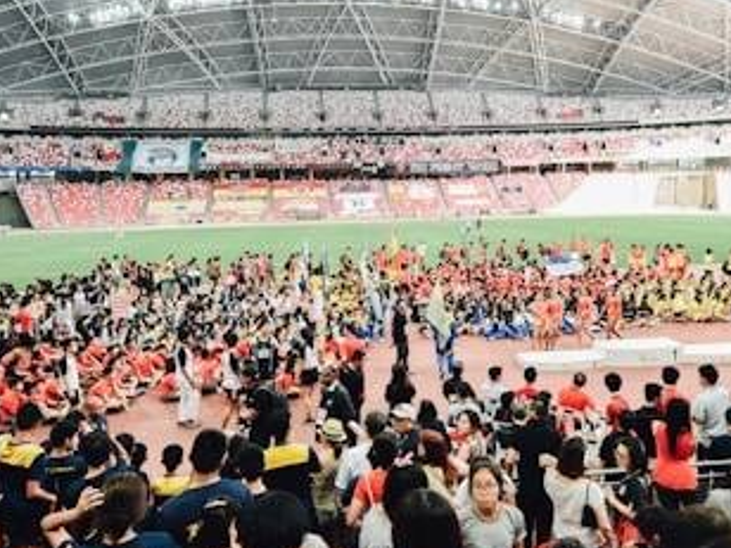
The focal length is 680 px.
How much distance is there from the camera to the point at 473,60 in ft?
188

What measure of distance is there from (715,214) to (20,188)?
5938 centimetres

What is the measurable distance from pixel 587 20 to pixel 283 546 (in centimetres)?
5405

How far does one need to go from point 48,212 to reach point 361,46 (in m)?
30.7

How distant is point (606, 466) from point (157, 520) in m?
4.49

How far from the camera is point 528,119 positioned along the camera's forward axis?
217 ft

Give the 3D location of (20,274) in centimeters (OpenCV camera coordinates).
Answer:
(-1572, -7, 3261)

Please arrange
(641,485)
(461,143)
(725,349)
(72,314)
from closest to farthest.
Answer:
(641,485) < (725,349) < (72,314) < (461,143)

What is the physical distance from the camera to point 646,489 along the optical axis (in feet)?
19.3

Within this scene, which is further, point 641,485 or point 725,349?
point 725,349

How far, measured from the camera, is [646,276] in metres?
20.7

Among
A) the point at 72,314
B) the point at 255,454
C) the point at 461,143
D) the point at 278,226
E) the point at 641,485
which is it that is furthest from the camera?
the point at 461,143

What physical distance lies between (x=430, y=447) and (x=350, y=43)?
54544 millimetres

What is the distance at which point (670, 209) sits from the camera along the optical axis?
6164 cm

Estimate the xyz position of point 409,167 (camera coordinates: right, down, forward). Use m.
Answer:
(4.66, -10.88, 68.49)

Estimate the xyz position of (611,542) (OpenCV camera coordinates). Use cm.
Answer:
(182, 196, 495)

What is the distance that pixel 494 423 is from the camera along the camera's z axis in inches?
328

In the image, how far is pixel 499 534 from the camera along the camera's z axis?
4059 millimetres

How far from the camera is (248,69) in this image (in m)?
59.0

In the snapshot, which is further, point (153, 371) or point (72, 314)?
point (72, 314)

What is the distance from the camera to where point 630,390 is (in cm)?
1325

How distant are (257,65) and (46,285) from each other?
41.6 meters

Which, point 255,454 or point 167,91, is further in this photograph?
point 167,91
